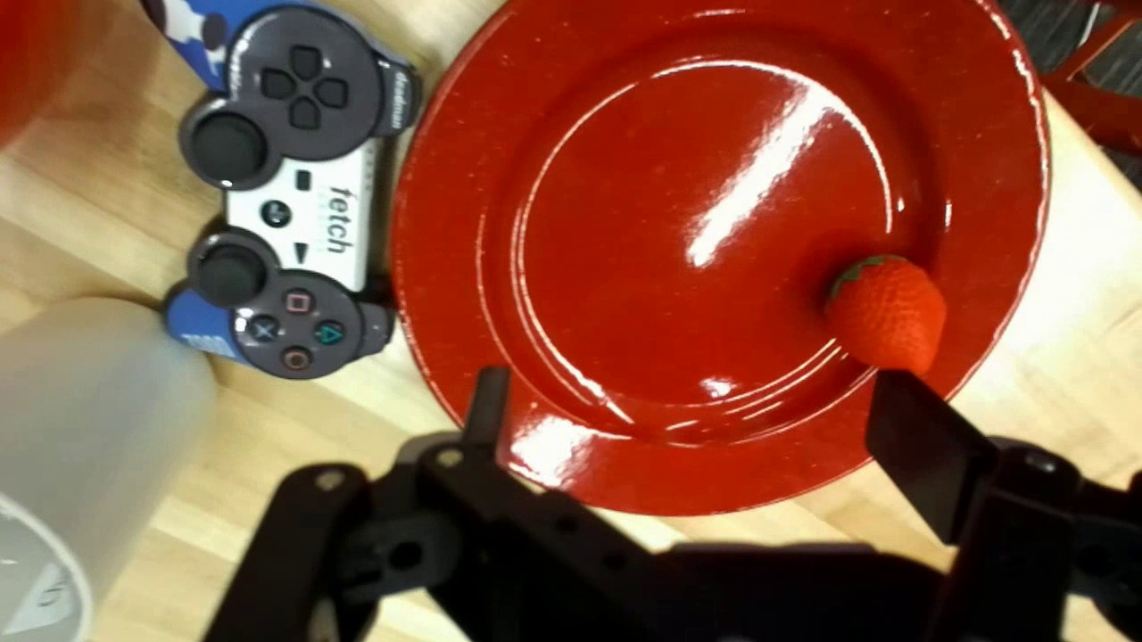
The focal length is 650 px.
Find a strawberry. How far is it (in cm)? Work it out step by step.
Pixel: (886, 308)
Edge pixels: (869, 365), (904, 259)
Apparent span = √((904 - 869)² + (365 - 259)²) = 112 px
Physical span ≈ 4.3 cm
Depth = focal length · physical span / apparent span = 650 · 4.3 / 112 = 25.0 cm
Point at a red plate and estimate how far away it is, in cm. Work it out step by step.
Pixel: (680, 150)
Edge pixels: (393, 257), (1033, 257)
Apparent span = 1033 - 393 = 640 px
Physical span ≈ 25.2 cm
Depth = focal length · physical span / apparent span = 650 · 25.2 / 640 = 25.6 cm
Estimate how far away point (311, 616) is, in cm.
8.0
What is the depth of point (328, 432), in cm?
31.4
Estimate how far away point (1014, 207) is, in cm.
25.4
